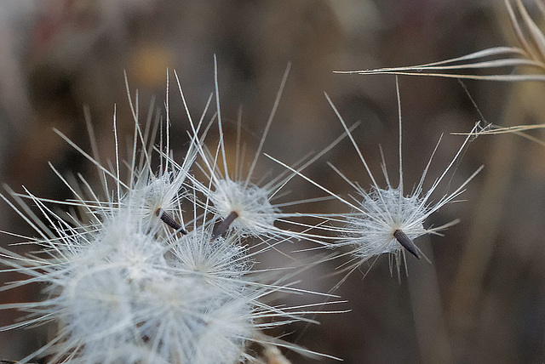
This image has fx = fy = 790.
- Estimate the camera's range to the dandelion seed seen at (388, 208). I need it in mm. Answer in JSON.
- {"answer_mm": 70}
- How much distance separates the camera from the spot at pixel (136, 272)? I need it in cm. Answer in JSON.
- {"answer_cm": 6.2}
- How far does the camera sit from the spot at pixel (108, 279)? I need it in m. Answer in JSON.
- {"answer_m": 0.062}
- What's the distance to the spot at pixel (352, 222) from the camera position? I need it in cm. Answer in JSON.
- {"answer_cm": 7.1}
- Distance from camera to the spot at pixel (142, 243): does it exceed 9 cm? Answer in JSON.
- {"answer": false}
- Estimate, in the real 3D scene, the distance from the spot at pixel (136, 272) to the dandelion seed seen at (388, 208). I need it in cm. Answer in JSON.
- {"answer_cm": 2.3}
